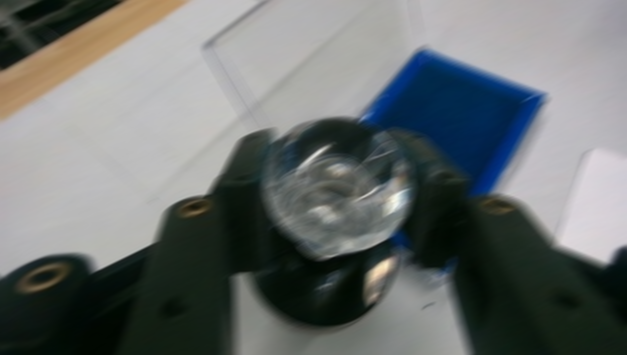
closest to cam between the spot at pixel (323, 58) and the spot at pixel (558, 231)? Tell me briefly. The spot at pixel (558, 231) is closest.
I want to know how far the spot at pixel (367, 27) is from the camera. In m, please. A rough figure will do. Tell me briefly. 0.27 m.
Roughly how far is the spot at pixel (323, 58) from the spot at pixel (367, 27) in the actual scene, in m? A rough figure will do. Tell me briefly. About 0.05 m, straight-line.
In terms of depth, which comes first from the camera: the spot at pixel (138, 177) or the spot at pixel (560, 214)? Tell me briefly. The spot at pixel (560, 214) is closest.
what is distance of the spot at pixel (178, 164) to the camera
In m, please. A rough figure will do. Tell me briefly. I'd estimate 0.21 m.
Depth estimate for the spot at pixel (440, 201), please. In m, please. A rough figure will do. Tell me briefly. 0.08 m.
